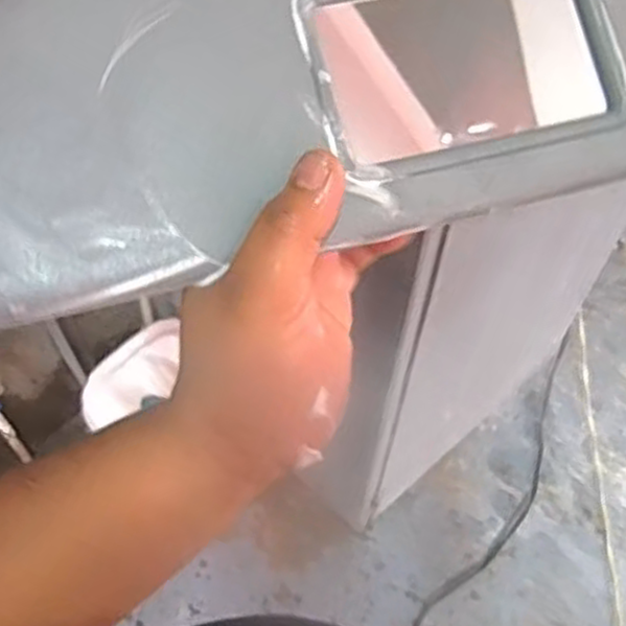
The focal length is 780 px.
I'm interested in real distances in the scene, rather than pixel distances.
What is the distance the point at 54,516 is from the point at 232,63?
19.7 cm

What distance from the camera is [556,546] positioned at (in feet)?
5.236

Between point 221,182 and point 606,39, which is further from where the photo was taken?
point 606,39

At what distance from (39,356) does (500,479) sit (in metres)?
0.942

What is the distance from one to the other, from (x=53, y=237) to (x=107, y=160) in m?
0.035

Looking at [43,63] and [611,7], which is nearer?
[43,63]

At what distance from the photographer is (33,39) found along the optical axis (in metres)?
0.291

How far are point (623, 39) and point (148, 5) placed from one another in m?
0.198

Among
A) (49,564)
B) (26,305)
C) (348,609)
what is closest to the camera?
(26,305)

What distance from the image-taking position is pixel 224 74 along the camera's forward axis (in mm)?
301

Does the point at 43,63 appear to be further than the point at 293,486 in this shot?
No

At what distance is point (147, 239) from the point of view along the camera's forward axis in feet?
0.953

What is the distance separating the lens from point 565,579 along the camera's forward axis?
1.566 metres

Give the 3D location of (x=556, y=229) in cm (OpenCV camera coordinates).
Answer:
(32.2, -11.2, 103.7)

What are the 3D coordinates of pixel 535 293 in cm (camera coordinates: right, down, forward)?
(33.6, -3.1, 118.6)

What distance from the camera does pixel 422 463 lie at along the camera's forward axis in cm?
151.2

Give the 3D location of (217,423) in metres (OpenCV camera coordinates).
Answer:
(-0.037, 0.043, 0.300)

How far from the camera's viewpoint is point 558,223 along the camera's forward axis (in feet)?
3.307

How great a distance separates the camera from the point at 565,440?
167.1cm

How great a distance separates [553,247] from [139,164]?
35.17 inches

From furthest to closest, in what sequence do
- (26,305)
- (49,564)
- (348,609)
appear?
(348,609), (49,564), (26,305)

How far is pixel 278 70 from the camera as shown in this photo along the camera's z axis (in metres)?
0.304

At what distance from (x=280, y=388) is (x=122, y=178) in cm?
9.9
